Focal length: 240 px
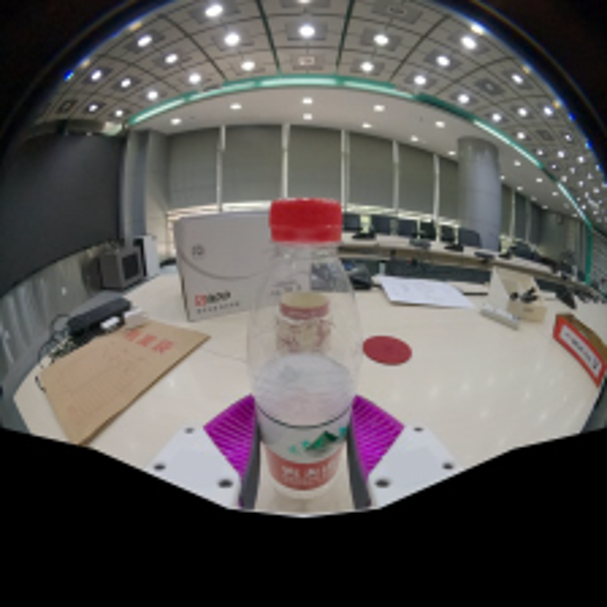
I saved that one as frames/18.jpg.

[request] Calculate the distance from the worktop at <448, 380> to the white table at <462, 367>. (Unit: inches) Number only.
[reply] 2.2
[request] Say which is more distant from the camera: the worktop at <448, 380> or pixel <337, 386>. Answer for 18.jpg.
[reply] worktop at <448, 380>
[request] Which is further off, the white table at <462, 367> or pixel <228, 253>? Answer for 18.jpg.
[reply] pixel <228, 253>
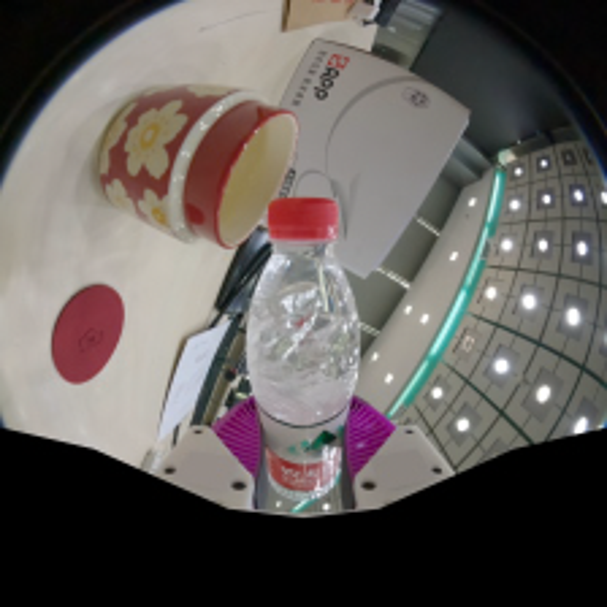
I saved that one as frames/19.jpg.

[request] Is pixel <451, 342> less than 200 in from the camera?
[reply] yes
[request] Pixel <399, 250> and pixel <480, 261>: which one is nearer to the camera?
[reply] pixel <480, 261>
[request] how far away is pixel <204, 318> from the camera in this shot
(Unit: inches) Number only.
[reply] 16.7
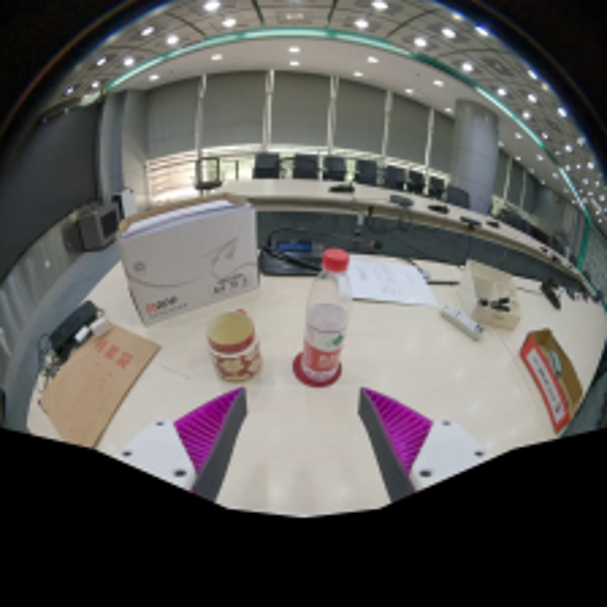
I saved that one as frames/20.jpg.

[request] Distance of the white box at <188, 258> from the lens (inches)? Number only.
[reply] 17.7
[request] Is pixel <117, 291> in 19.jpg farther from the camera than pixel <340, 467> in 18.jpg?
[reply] no
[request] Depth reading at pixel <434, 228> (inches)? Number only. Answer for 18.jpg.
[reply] 201.8
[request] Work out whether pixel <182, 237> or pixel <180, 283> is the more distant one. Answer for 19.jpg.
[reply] pixel <180, 283>
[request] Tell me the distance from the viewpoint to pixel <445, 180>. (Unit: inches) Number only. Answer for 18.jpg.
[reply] 193.5
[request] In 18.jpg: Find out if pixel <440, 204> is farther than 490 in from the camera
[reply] no
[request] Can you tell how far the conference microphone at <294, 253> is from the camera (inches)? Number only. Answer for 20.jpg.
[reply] 27.8
